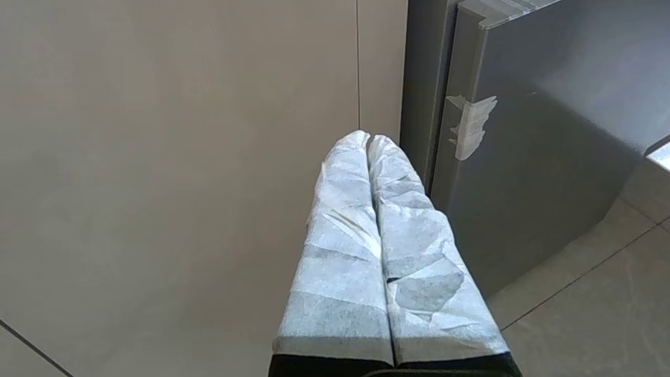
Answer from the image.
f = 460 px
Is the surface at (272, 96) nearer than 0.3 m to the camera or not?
no
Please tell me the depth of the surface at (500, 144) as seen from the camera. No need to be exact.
About 64 cm from the camera.
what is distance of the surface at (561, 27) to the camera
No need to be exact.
Close to 53 cm.
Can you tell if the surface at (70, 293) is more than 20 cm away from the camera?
yes
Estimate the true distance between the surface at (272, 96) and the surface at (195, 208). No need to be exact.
They're about 16 cm apart.
